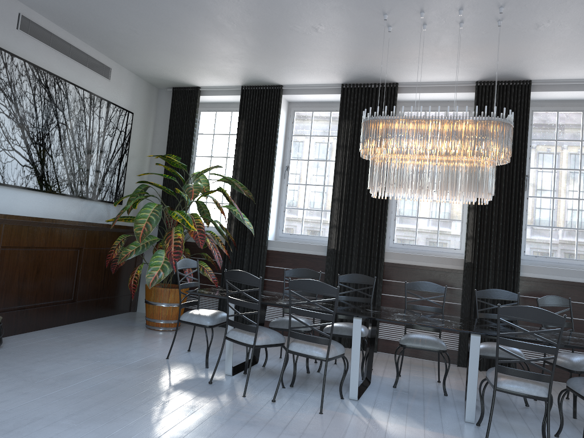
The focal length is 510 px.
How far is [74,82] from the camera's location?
5814mm

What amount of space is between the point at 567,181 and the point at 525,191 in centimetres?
47

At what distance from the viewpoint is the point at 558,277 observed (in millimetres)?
5527

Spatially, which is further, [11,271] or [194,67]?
[194,67]

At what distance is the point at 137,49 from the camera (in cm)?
599

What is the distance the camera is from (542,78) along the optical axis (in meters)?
5.69

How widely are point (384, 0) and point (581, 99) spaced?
10.4 ft

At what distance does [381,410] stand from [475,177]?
6.49 ft

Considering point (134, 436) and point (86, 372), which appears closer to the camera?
point (134, 436)

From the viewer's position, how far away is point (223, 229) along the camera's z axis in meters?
6.62

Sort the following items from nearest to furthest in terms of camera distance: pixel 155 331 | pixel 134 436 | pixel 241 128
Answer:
pixel 134 436 < pixel 155 331 < pixel 241 128

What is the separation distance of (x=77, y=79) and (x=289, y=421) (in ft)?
14.8

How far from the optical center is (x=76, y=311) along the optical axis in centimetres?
608

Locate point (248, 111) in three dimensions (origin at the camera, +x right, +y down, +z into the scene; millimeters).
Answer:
(-602, -1203, 6969)

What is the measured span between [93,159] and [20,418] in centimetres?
370

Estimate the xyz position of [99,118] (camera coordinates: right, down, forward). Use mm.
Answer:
(-2379, -994, 6247)

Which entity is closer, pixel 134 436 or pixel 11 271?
pixel 134 436

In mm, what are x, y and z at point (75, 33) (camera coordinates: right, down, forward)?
(-2435, -1854, 5686)

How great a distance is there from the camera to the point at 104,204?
6.53 metres

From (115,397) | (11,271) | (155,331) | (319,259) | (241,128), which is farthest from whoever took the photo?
(241,128)

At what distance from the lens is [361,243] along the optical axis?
20.4 ft

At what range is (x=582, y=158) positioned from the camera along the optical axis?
232 inches

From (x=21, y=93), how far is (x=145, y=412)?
11.3ft
